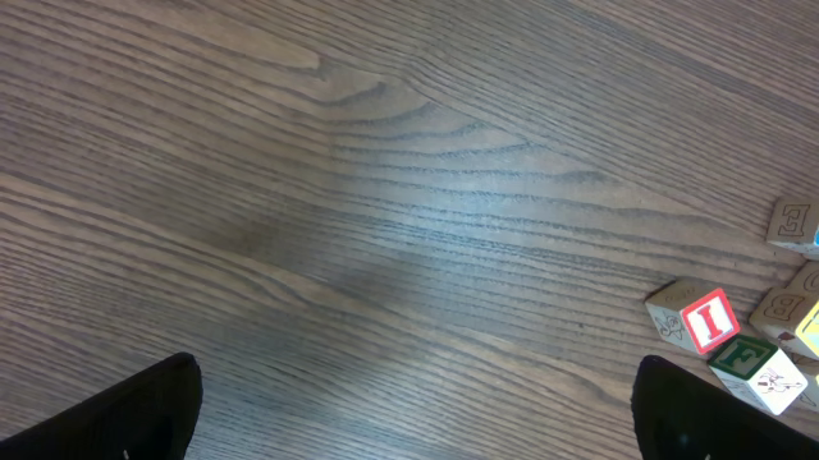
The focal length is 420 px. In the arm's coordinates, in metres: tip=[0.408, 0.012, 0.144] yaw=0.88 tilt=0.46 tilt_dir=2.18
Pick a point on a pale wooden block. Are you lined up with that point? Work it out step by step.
Pale wooden block: at (689, 307)
Spot straight below the gripper: (375, 286)
Error right in the picture ≈ 0.177 m
Error up in the picture ≈ -0.010 m
Picture right, in the arm's axes = (cos(yaw), sin(yaw)) = (cos(0.88), sin(0.88)) = (0.637, 0.771)
Picture up, in the arm's axes = (-sin(yaw), cos(yaw)) = (-0.771, 0.637)
Move = error right × picture right + error up × picture up = 0.177 × (0.637, 0.771) + (-0.010) × (-0.771, 0.637) = (0.120, 0.130) m
Goal = tip + move = (0.408, 0.012) + (0.120, 0.130) = (0.528, 0.142) m
Length of the move = √(0.120² + 0.130²) = 0.177 m
Lined up (within 0.02 m)? 0.177 ≥ 0.02, so no
